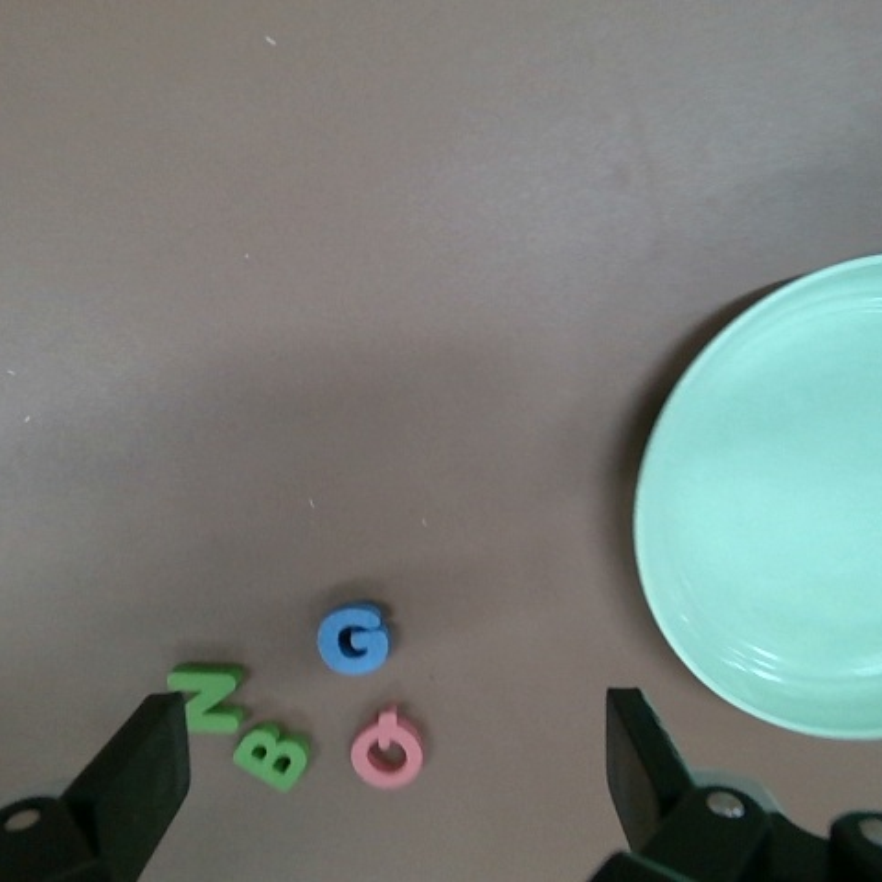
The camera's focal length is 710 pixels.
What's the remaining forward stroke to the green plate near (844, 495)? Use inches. Close to 5.5 inches.
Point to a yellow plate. No yellow plate in view, so I can't say.
